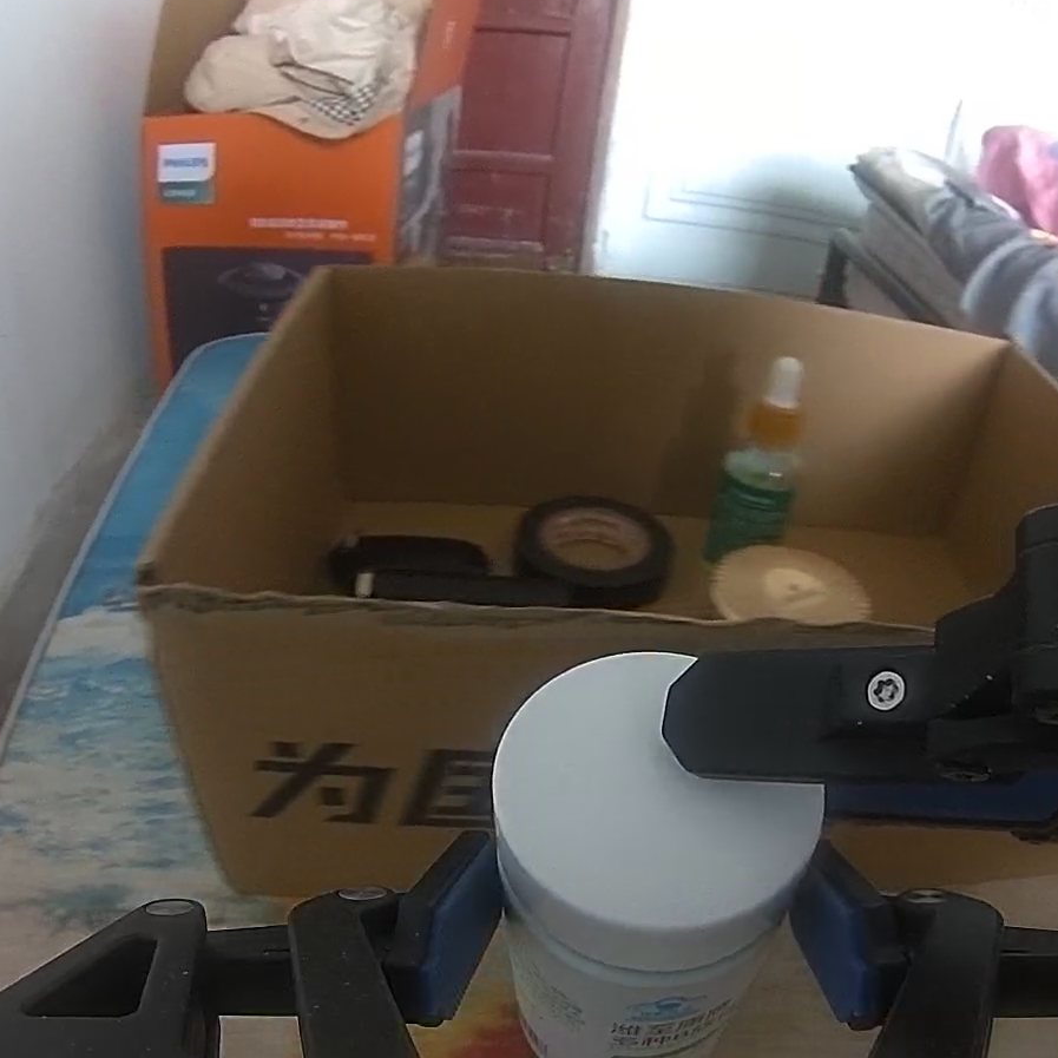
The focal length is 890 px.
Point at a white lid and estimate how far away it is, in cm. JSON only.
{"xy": [657, 814], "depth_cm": 11.5}
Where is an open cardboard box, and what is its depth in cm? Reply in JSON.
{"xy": [360, 696], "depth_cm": 17.1}
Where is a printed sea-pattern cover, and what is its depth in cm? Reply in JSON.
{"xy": [77, 720], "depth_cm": 25.5}
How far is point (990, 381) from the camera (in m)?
0.364
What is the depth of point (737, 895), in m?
0.107
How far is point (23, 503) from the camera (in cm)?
96.4
